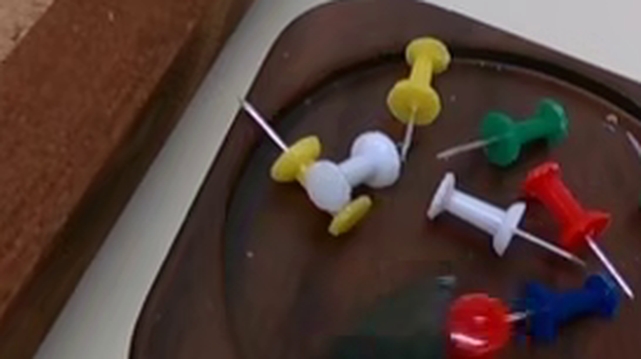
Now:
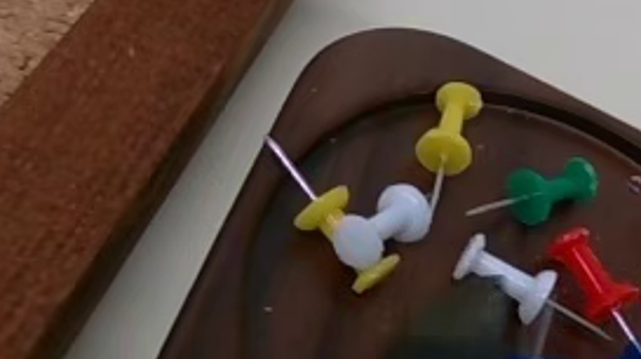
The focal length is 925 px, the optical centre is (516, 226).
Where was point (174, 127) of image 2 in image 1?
[152, 80]
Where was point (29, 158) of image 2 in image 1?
[21, 113]
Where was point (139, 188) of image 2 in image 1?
[122, 134]
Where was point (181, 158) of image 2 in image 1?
[165, 111]
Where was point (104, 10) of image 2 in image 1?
out of view
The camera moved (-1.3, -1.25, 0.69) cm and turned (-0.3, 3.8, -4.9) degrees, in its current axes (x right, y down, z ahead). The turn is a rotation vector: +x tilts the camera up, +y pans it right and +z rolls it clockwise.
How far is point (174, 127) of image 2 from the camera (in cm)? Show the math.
Same point in image 1: (152, 80)
Lens distortion: small
With the camera's turn undone = (152, 80) rotated by (0.3, -3.8, 4.9) degrees = (93, 37)
Disparity in y = 37 - 127 = -90 px
Pixels from centre = 37 - 226 = -189 px
Depth = (focal length · move down - pixels from centre · move ahead) / disparity = (925 · (-1.25) - (-189) · 0.69) / (-90) = (-1156.25 - (-130.41)) / (-90) = -1025.84 / (-90) = 11.4 cm
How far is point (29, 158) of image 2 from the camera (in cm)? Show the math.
Same point in image 1: (21, 113)
Lens distortion: too large to triangulate
Estimated depth ≈ 10.1 cm
